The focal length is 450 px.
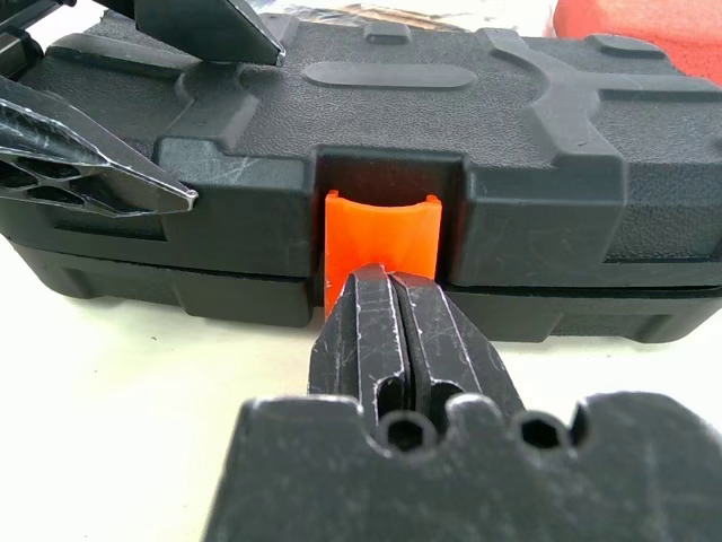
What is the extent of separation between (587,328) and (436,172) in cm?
7.1

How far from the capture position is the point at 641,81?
14.0 centimetres

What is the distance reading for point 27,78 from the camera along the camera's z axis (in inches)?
5.10

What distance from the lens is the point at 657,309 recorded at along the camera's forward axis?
0.403ft

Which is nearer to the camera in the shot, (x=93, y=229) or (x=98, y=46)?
(x=93, y=229)

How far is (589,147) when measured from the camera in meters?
0.105

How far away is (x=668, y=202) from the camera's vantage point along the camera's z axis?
102 millimetres

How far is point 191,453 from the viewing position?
11.4 centimetres

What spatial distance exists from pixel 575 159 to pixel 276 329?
0.098m

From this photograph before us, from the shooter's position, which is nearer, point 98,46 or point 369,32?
point 98,46

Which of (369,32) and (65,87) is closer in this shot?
(65,87)

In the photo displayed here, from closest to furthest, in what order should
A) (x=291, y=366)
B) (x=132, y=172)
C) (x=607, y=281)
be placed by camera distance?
(x=132, y=172) → (x=607, y=281) → (x=291, y=366)

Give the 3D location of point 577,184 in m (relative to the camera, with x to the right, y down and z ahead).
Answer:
(0.050, -0.019, 0.100)

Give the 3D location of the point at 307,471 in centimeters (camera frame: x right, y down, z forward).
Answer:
(-0.5, 2.1, 4.6)

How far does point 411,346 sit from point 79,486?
0.095 metres

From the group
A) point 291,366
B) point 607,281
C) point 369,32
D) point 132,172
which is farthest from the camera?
point 369,32

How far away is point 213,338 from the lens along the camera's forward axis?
14.1 cm

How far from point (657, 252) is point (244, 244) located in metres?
0.103

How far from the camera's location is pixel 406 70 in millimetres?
146

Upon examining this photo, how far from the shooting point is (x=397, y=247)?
10.6 cm

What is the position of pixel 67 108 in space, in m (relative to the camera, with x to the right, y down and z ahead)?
(-0.062, -0.034, 0.094)

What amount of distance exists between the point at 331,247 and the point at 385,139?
3.0 centimetres
